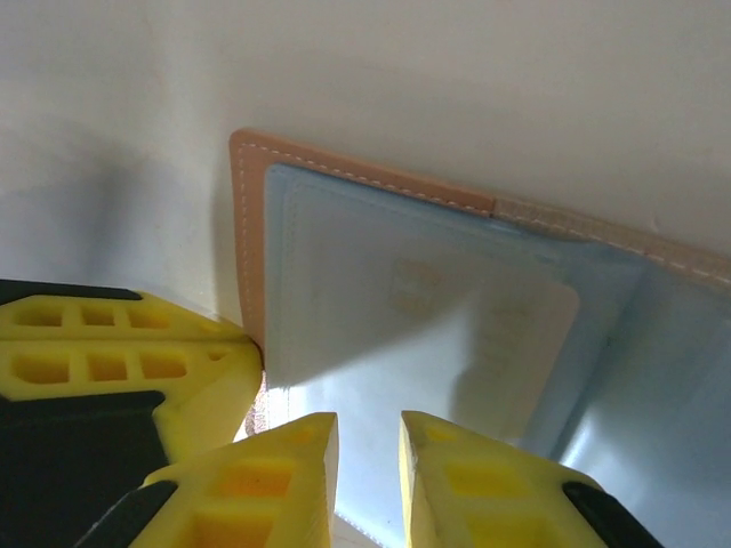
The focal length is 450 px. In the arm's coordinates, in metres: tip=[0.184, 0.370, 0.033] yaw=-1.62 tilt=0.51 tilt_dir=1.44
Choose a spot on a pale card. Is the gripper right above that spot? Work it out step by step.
Pale card: pixel (491, 331)
Spot straight below the gripper: (395, 400)
Offset right in the image ≈ 0.019 m
Offset up in the image ≈ 0.025 m
Image right, in the arm's axes = (cos(yaw), sin(yaw)) = (cos(-1.62), sin(-1.62)) = (-0.049, -0.999)
Image up, in the arm's axes = (-sin(yaw), cos(yaw)) = (0.999, -0.049)
Move = offset right · image right + offset up · image up = 0.019 · (-0.049, -0.999) + 0.025 · (0.999, -0.049) = (0.024, -0.020) m
New position = tip + move = (0.184, 0.370) + (0.024, -0.020) = (0.208, 0.350) m
Distance to move = √(0.024² + (-0.020)²) = 0.031 m
Lined up (within 0.02 m)? 0.031 ≥ 0.02, so no
